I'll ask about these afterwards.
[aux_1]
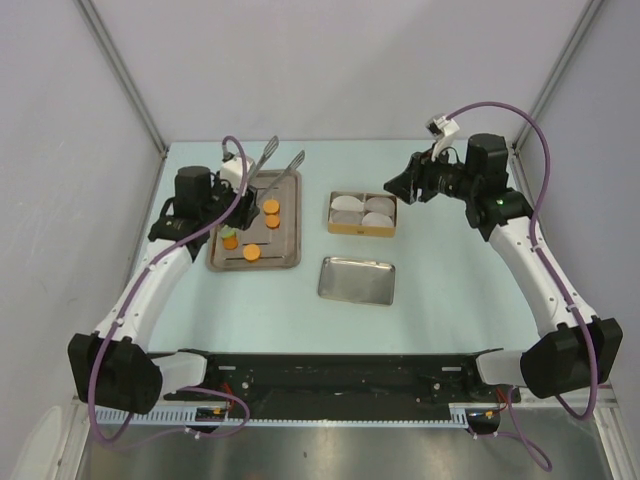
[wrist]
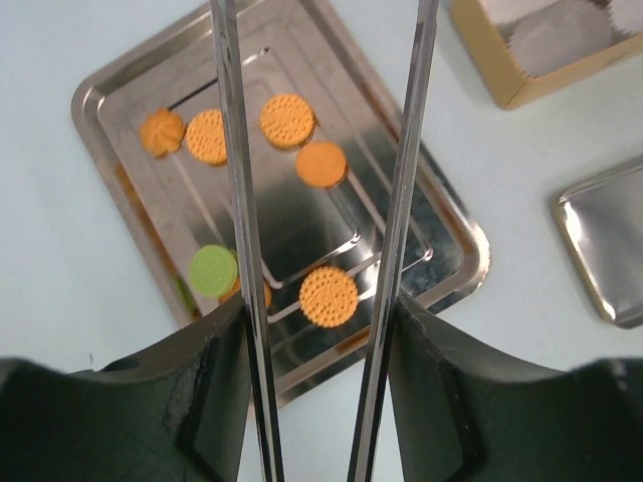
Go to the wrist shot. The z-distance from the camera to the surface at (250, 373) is thirteen centimetres.
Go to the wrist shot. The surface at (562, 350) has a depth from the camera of thirty-one centimetres.
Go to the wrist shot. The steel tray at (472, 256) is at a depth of thirty-two centimetres.
